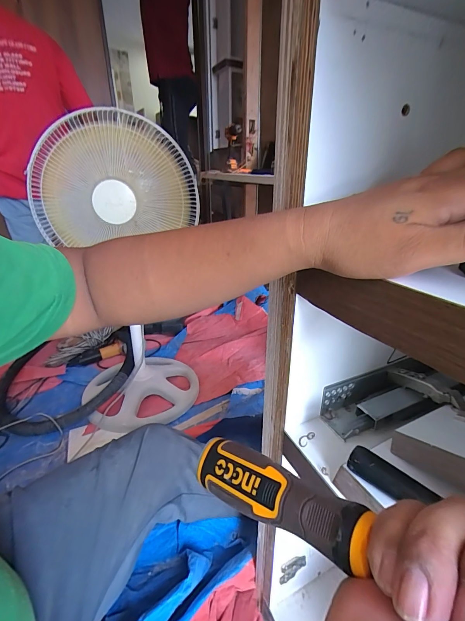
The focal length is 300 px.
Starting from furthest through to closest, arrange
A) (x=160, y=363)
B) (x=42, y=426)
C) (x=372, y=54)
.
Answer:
(x=160, y=363) > (x=42, y=426) > (x=372, y=54)

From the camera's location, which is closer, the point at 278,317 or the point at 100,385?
the point at 278,317

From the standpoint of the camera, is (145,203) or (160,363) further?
(160,363)

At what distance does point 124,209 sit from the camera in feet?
2.53

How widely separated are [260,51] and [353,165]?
1.33 meters

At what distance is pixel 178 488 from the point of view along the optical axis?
544mm

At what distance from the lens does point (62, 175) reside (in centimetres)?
74.7

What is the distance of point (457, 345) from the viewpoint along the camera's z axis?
16.1 centimetres

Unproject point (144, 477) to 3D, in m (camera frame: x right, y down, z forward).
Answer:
(-0.145, 0.276, 0.500)

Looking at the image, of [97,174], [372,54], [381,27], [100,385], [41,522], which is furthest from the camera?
[100,385]

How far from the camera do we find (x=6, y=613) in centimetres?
25.2

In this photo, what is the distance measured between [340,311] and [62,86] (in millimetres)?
1471

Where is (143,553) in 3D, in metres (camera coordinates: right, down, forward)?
(-0.179, 0.488, 0.610)

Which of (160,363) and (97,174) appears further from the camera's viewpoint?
(160,363)

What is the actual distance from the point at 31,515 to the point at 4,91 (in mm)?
1439

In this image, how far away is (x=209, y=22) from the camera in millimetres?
1644

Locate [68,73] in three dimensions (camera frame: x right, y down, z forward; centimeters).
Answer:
(-63.8, -91.6, 117.5)

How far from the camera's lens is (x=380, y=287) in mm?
196

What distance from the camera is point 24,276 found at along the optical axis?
25.9cm

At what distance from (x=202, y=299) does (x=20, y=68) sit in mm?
1417

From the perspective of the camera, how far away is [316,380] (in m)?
0.35

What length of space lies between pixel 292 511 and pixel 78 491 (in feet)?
1.36

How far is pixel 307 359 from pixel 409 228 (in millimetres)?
192
